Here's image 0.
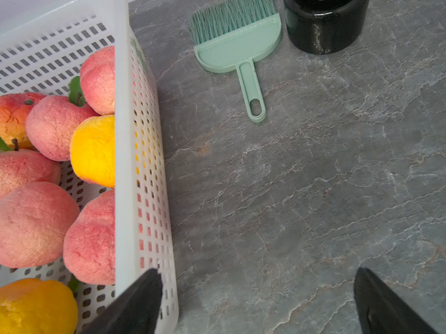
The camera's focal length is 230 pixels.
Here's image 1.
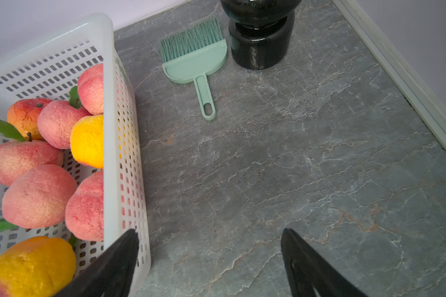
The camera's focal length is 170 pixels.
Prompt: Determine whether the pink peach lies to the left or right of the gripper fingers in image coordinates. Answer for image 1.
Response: left

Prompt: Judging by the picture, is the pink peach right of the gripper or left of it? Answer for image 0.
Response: left

